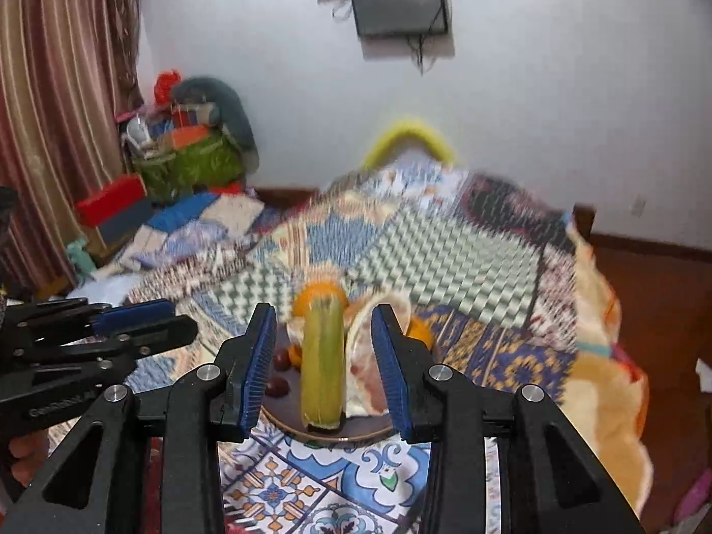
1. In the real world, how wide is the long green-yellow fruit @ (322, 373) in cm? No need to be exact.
4cm
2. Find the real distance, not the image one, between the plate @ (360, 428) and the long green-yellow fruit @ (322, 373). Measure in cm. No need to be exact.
6cm
